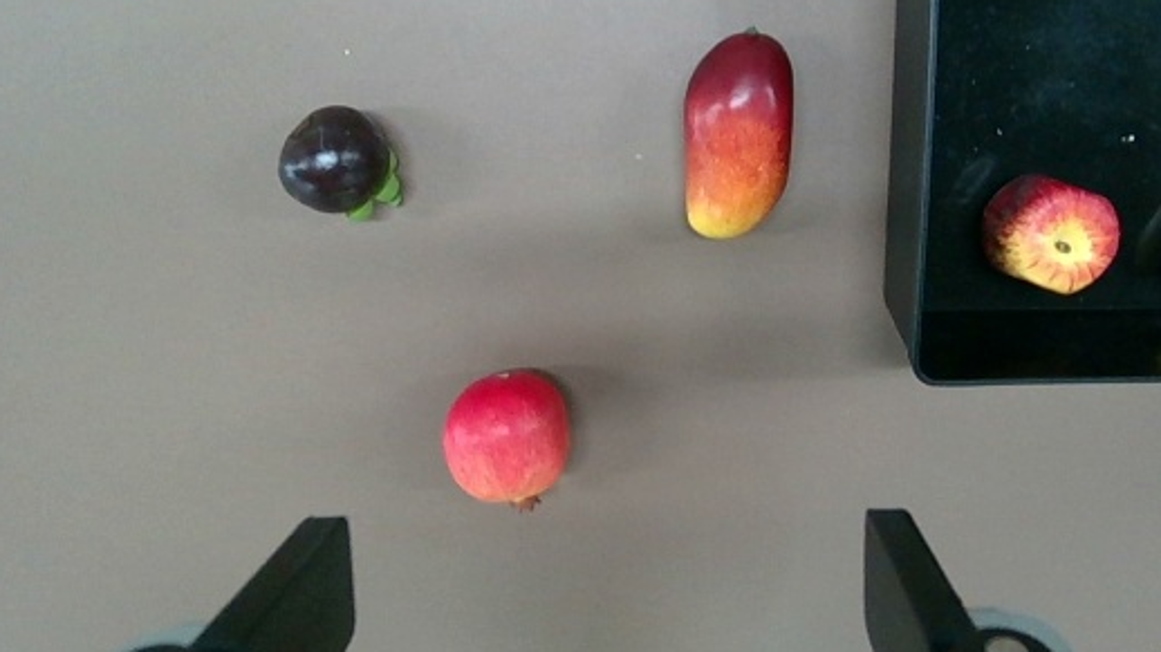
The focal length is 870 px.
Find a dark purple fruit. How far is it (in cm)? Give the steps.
Position in the image: (335, 162)
Edge pixels: (281, 161), (395, 161)
Span in the image = 395 - 281 = 114 px
Physical span ≈ 6.2 cm
Depth = focal length · physical span / span in the image = 870 · 6.2 / 114 = 47.3 cm
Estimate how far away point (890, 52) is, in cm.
53.5
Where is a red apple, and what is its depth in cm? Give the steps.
Position in the image: (1052, 229)
Edge pixels: (1032, 284), (1066, 184)
Span in the image = √((1066 - 1032)² + (284 - 184)²) = 106 px
Physical span ≈ 6.0 cm
Depth = focal length · physical span / span in the image = 870 · 6.0 / 106 = 49.2 cm
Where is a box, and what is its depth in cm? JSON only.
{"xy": [1056, 54], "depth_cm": 53.5}
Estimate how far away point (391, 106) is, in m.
0.534
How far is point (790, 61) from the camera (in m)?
0.503
